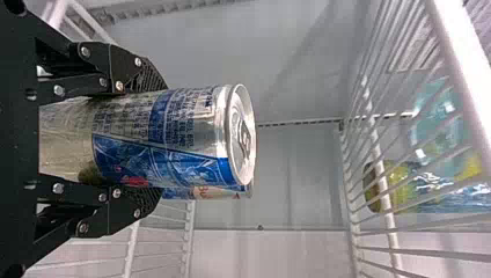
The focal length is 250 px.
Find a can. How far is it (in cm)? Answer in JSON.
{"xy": [168, 139], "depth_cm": 11.9}
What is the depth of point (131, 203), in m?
0.146
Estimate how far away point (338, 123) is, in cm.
45.9
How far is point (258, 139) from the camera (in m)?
0.515
